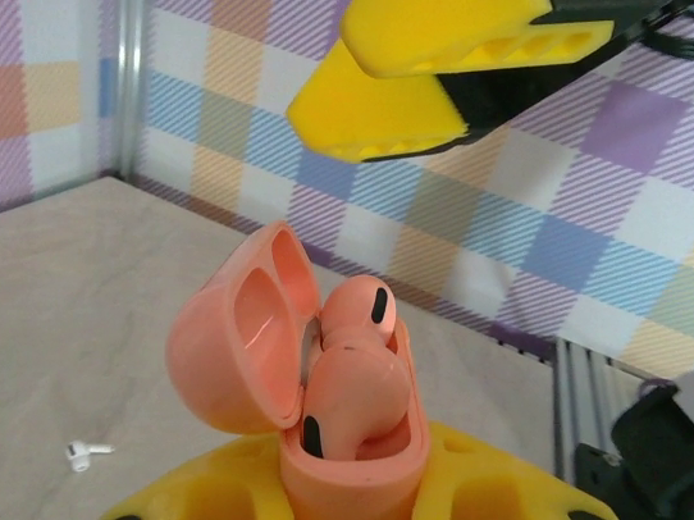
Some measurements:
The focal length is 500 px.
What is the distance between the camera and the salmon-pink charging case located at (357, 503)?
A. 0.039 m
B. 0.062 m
B
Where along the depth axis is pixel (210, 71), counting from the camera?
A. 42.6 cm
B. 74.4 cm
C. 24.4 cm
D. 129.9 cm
B
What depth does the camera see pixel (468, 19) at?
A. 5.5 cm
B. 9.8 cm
B
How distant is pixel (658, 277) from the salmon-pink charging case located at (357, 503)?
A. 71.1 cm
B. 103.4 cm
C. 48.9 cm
A
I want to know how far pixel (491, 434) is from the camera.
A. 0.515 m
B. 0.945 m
A
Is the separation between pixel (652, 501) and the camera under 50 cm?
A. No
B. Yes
B
